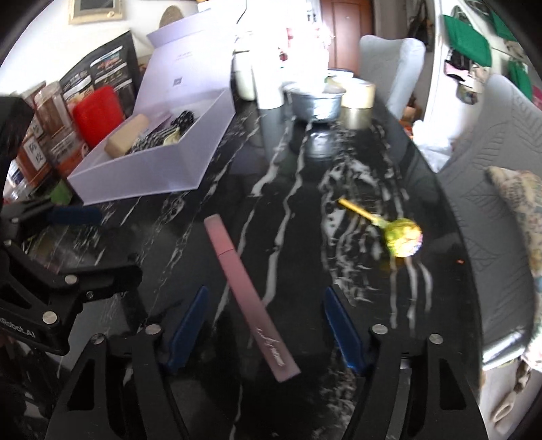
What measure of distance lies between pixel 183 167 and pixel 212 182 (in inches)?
1.48

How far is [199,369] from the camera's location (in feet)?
0.345

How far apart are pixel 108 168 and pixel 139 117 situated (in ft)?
0.626

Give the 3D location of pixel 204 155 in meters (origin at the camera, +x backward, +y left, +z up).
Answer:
(-0.227, 0.073, 0.089)

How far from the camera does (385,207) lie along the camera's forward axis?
16.8 centimetres

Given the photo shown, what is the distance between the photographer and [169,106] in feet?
1.064

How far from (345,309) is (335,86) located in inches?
13.22

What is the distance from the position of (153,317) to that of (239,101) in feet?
1.481

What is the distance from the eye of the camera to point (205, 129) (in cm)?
22.3

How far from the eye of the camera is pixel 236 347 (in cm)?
11.3

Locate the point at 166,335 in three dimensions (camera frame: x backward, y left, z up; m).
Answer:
(-0.068, 0.039, -0.041)

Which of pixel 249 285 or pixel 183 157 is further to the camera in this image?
pixel 183 157

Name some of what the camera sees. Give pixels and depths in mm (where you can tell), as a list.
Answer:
- black marble table (298, 210): 177 mm
- tape roll (359, 93): 303 mm
- long pink tube (249, 300): 131 mm
- yellow-green lollipop (400, 235): 123 mm
- red container (98, 113)

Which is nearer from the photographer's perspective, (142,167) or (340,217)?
(340,217)

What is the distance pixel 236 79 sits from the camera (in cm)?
34.9

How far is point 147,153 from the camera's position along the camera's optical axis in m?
0.175

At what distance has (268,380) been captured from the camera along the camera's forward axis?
99 mm
